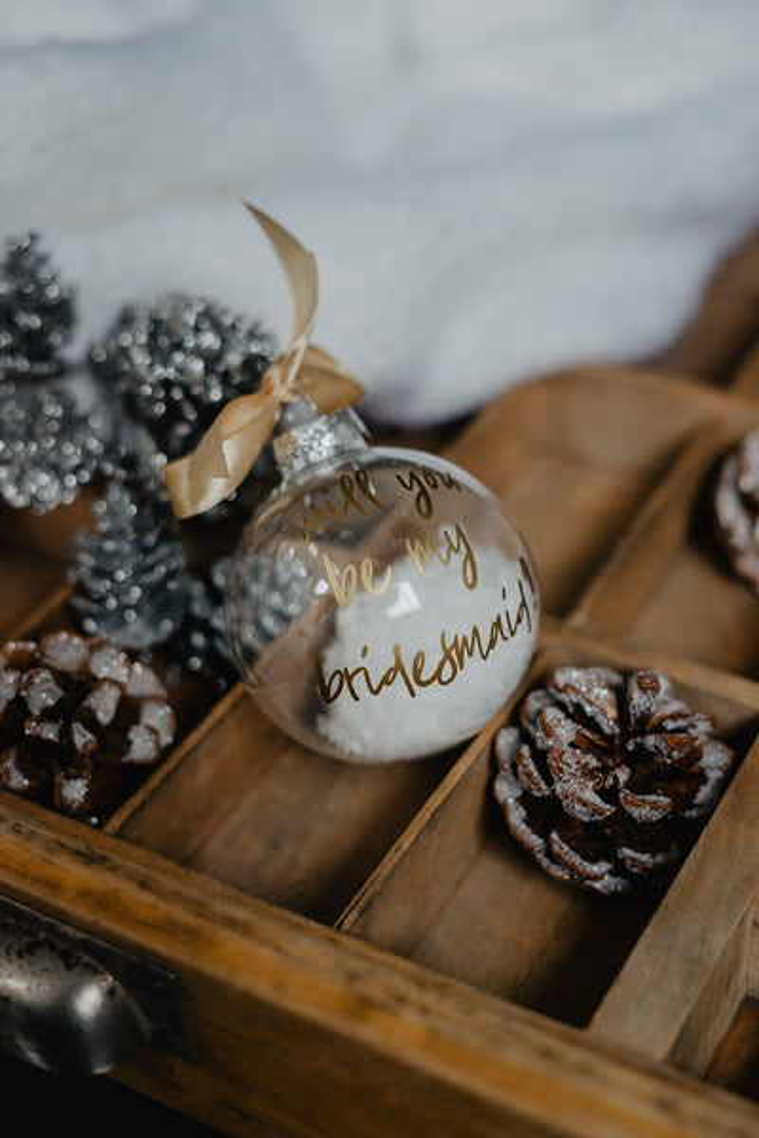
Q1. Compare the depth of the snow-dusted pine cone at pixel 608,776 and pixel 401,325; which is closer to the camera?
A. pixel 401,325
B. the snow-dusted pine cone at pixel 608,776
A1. B

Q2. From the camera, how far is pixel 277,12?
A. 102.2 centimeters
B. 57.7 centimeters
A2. B

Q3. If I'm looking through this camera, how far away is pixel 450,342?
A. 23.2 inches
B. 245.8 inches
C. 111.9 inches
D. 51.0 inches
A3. A

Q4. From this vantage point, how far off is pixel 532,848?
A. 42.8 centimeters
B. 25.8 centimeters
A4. A

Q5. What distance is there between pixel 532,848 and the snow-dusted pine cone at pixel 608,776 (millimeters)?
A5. 26 millimeters

